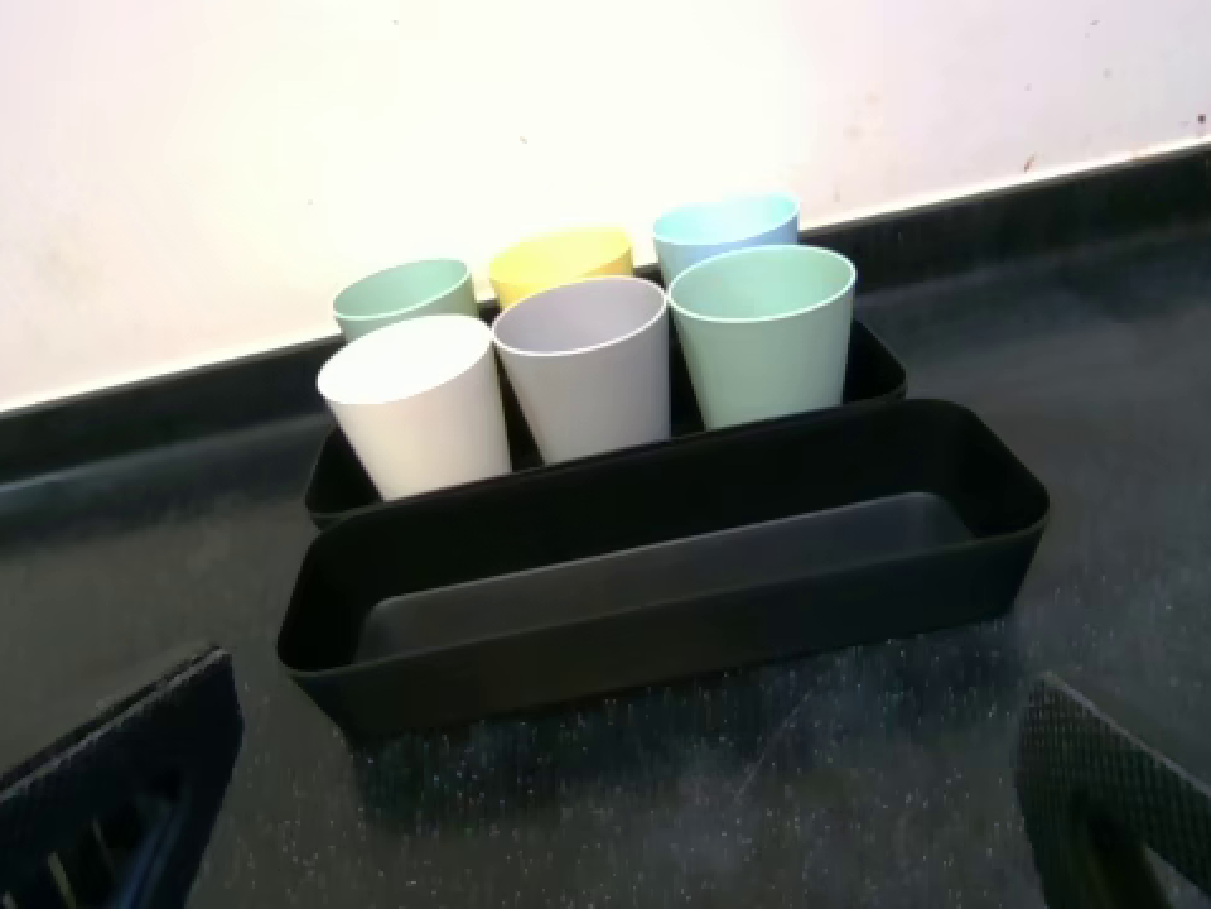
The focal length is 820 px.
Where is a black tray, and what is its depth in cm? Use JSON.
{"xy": [871, 506], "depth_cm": 36.2}
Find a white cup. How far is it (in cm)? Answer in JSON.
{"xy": [412, 402], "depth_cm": 35.1}
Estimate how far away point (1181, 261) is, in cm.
50.5
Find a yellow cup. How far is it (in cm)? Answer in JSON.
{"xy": [563, 256], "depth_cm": 49.1}
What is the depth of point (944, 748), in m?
0.256
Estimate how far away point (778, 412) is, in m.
0.380
